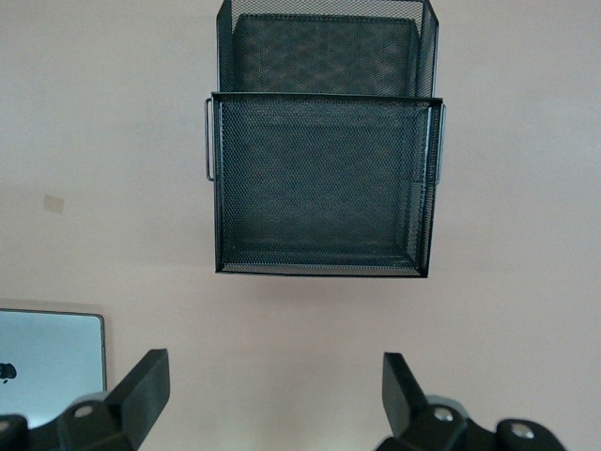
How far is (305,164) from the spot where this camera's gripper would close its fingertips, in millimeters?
411

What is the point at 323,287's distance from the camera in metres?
0.581

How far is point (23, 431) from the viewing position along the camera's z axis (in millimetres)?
100

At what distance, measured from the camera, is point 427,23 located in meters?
0.425

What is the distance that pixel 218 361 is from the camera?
0.605 metres

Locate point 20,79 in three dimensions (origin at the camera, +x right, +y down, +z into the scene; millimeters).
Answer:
(-411, -215, 524)

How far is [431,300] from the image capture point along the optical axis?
23.07 inches

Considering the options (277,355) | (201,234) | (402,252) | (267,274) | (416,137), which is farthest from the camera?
(277,355)

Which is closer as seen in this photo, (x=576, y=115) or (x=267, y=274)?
(x=267, y=274)

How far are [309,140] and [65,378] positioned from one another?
1.852 ft

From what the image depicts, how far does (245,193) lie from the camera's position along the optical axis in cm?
55.2

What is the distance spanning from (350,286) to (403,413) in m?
0.466

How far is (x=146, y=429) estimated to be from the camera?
128mm

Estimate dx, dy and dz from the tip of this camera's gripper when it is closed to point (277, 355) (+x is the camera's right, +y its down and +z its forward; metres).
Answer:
(-0.031, 0.154, 0.439)

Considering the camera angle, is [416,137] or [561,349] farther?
[561,349]

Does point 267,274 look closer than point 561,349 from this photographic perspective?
Yes

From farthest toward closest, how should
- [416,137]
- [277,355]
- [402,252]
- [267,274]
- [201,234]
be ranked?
[277,355] → [201,234] → [402,252] → [416,137] → [267,274]

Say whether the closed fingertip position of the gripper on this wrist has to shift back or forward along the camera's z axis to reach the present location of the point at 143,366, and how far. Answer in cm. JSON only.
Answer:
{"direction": "back", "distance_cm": 3.2}

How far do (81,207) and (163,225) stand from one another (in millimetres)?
130

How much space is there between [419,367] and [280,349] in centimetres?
23.5

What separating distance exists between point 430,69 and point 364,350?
1.416 feet

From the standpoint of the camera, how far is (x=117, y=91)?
1.730 ft

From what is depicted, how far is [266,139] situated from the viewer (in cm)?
53.8

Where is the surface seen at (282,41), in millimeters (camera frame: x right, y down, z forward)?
(-30, -263, 514)

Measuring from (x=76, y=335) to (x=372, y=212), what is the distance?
0.519 meters

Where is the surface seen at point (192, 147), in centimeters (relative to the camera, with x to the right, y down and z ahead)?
(-16.4, -11.8, 54.2)

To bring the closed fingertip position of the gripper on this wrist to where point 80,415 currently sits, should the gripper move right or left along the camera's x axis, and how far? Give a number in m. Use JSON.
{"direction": "left", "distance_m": 0.053}
